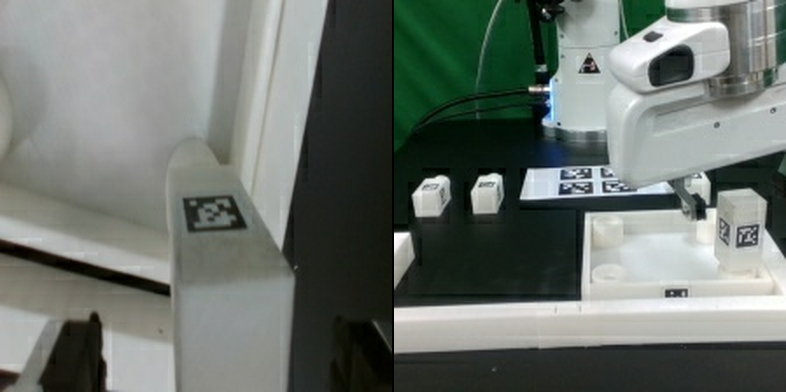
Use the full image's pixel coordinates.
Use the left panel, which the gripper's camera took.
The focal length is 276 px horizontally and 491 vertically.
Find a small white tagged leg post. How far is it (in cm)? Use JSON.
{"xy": [219, 263], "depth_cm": 7.4}
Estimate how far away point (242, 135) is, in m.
0.145
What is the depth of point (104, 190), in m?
0.156
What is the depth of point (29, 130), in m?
0.146
